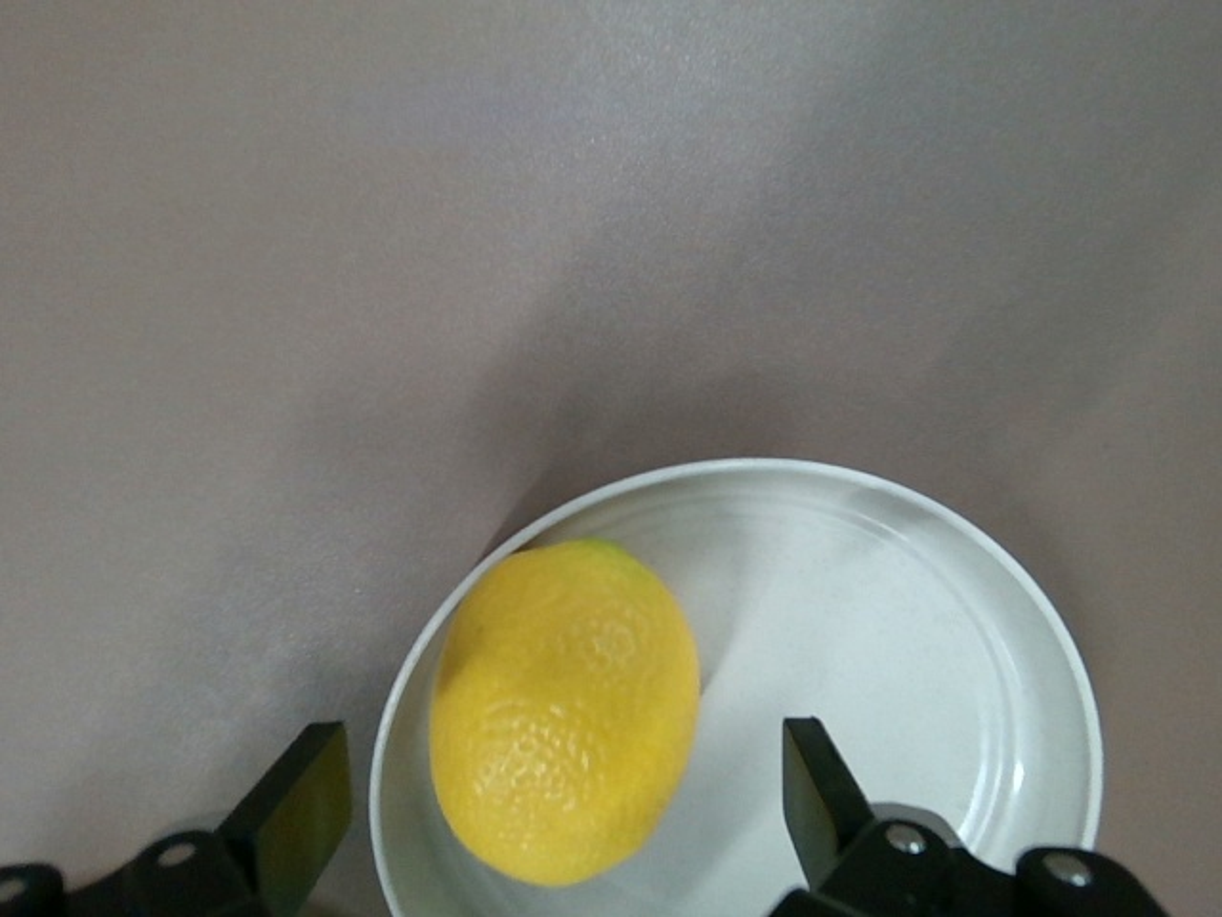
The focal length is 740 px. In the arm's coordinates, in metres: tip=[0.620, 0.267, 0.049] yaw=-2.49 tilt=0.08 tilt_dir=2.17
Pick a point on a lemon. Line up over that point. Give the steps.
Lemon: pixel (564, 713)
Going straight down, the gripper lands at: (566, 730)
Offset right in the picture: about 0.000 m
Offset up in the picture: about 0.005 m
Picture right, in the arm's axes = (cos(yaw), sin(yaw)) = (cos(-2.49), sin(-2.49)) = (-0.795, -0.606)
Picture up, in the arm's axes = (-sin(yaw), cos(yaw)) = (0.606, -0.795)
Move = offset right * picture right + offset up * picture up = 0.000 * (-0.795, -0.606) + 0.005 * (0.606, -0.795) = (0.003, -0.004) m
Goal = tip + move = (0.620, 0.267) + (0.003, -0.004) = (0.623, 0.263) m
Length of the move = sqrt(0.003^2 + (-0.004)^2) = 0.005 m
Lined up to begin with (within 0.02 m)? 0.005 < 0.02, so yes
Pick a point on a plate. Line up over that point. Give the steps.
Plate: pixel (917, 631)
Going straight down, the gripper lands at: (566, 730)
Offset right in the picture: about 0.099 m
Offset up in the picture: about -0.002 m
Picture right, in the arm's axes = (cos(yaw), sin(yaw)) = (cos(-2.49), sin(-2.49)) = (-0.795, -0.606)
Picture up, in the arm's axes = (-sin(yaw), cos(yaw)) = (0.606, -0.795)
Move = offset right * picture right + offset up * picture up = 0.099 * (-0.795, -0.606) + (-0.002) * (0.606, -0.795) = (-0.080, -0.058) m
Goal = tip + move = (0.620, 0.267) + (-0.080, -0.058) = (0.540, 0.209) m
Length of the move = sqrt((-0.080)^2 + (-0.058)^2) = 0.099 m
Lined up to begin with (within 0.02 m)? 0.099 >= 0.02, so no
